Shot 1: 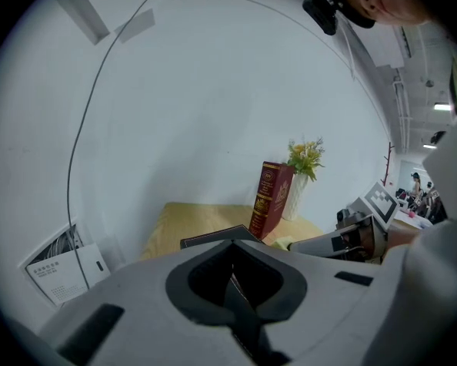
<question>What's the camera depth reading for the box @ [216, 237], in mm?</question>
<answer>178</answer>
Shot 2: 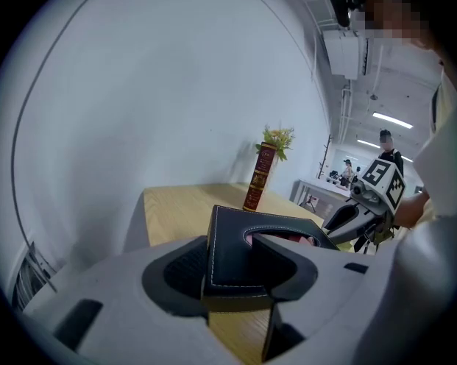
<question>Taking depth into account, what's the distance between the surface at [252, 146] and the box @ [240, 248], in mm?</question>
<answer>558</answer>
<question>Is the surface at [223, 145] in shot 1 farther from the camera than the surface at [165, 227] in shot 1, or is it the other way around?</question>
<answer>surface at [223, 145] in shot 1</answer>
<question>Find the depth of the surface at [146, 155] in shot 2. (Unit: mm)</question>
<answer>301</answer>
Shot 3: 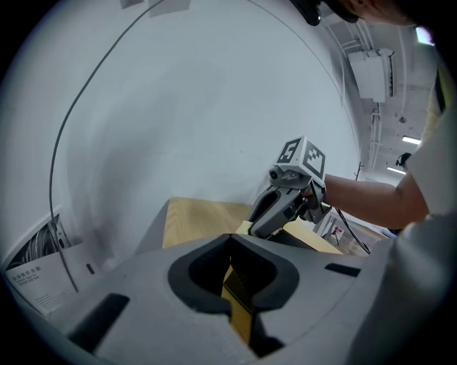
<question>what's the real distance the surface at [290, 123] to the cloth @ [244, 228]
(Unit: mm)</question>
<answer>595</answer>
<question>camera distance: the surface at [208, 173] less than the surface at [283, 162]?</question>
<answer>no</answer>
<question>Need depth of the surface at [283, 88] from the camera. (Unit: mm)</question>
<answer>415</answer>
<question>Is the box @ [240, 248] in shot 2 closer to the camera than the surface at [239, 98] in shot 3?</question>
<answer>yes</answer>
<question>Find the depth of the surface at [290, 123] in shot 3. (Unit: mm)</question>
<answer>490</answer>
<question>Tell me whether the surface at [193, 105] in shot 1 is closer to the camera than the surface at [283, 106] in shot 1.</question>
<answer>yes</answer>
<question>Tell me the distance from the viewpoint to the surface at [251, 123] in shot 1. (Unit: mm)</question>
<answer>460</answer>
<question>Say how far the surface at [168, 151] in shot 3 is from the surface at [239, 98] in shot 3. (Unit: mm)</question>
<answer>338</answer>
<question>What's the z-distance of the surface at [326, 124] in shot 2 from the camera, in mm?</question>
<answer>1742</answer>
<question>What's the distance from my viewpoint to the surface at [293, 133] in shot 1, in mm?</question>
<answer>514</answer>
